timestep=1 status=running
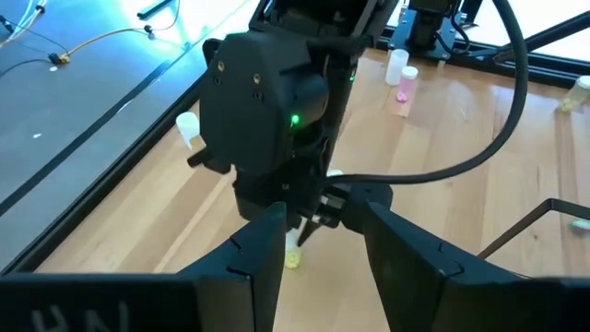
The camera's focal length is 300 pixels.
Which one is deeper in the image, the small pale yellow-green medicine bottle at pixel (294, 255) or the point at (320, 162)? The small pale yellow-green medicine bottle at pixel (294, 255)
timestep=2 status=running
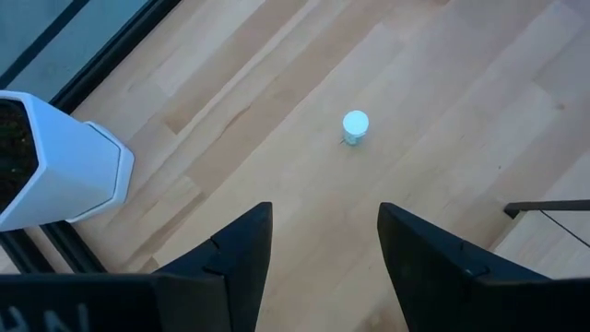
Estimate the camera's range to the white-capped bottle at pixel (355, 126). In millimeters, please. 313 mm
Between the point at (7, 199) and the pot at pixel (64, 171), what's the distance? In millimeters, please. 55 mm
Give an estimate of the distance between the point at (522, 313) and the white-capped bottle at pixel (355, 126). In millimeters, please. 276 mm
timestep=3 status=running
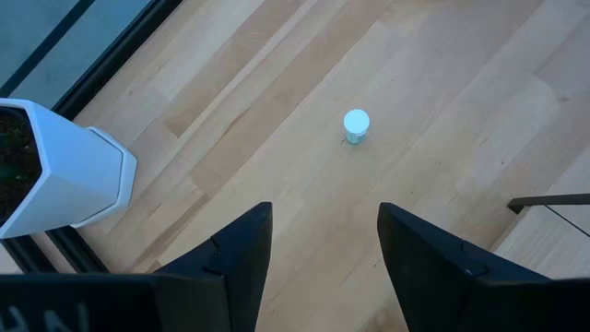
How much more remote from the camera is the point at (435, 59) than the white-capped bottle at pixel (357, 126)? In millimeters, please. 59 mm
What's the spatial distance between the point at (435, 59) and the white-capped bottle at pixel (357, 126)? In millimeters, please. 156 mm
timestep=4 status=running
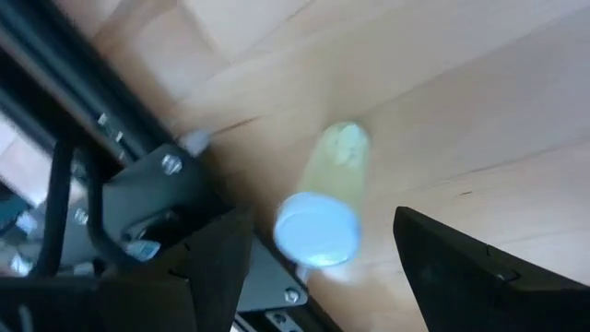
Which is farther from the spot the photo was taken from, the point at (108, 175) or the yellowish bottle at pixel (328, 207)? The point at (108, 175)
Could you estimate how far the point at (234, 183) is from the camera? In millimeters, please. 183 mm
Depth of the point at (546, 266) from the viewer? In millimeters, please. 152 mm
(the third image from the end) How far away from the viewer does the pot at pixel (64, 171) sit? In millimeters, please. 293 mm
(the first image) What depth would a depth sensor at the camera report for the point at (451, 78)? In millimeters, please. 600 mm
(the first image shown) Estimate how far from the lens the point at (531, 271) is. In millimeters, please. 367 mm
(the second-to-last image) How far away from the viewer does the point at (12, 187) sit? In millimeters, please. 287 mm
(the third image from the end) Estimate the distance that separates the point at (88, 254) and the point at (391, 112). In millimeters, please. 435 mm
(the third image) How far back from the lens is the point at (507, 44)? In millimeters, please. 361 mm
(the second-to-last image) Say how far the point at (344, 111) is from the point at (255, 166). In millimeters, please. 133 mm
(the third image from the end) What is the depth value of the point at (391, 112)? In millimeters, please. 372 mm
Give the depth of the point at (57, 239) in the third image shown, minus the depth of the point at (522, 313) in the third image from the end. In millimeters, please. 348 mm
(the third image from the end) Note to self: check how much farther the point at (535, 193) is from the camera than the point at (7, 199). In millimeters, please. 52 mm
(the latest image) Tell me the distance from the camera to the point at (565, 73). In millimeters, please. 102 mm
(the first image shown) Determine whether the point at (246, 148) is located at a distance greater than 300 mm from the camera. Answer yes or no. No
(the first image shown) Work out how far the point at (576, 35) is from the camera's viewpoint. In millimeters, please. 637 mm
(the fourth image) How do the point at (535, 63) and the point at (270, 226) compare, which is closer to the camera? The point at (535, 63)
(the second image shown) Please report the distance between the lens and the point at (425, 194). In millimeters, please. 353 mm
